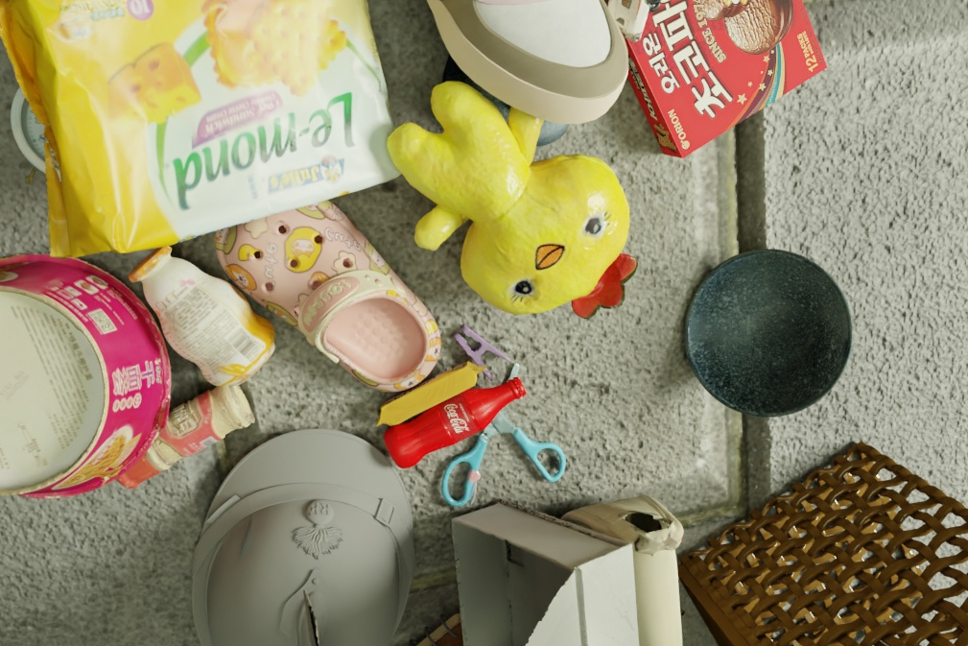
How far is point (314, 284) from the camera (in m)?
0.606
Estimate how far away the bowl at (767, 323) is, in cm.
73.4
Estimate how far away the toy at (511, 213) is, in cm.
63.7
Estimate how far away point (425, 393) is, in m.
0.694
